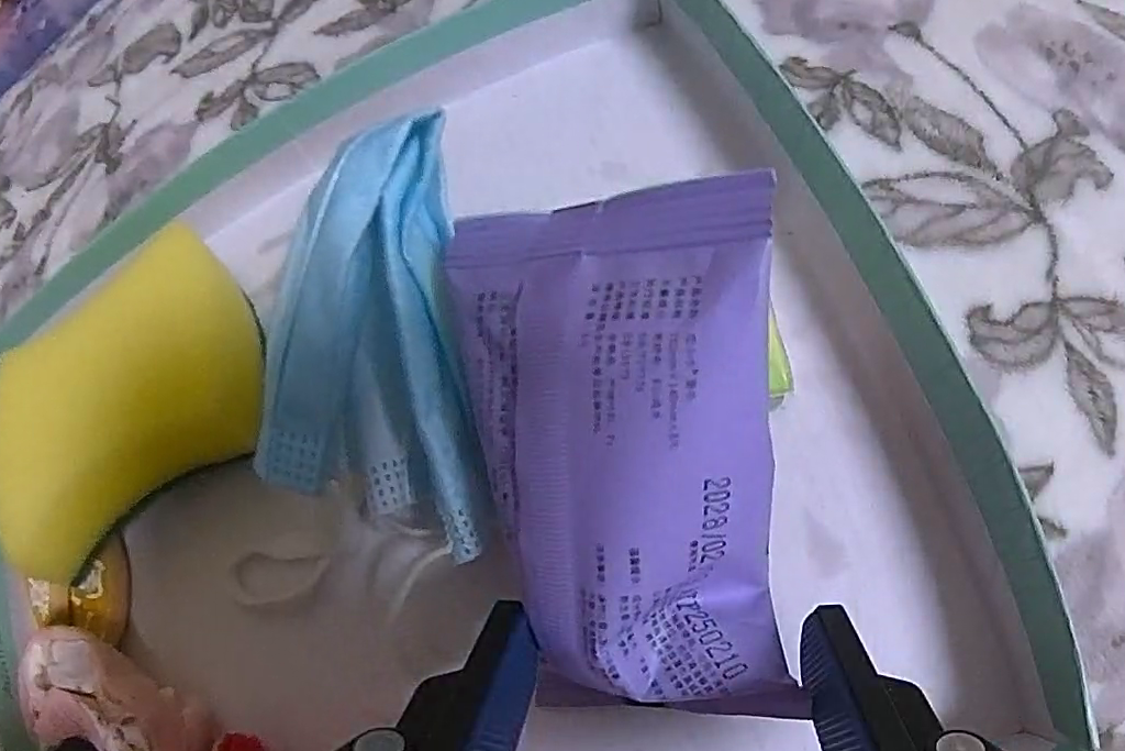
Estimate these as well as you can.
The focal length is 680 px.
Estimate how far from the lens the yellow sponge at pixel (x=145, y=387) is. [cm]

13.1 cm

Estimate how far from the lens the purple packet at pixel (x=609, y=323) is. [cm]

9.7 cm

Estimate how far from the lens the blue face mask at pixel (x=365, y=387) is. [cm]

12.0 cm

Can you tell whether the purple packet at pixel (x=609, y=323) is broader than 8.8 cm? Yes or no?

no

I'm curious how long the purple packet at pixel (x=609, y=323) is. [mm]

81 mm

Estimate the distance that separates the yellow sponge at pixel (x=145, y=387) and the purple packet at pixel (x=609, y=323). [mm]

125 mm

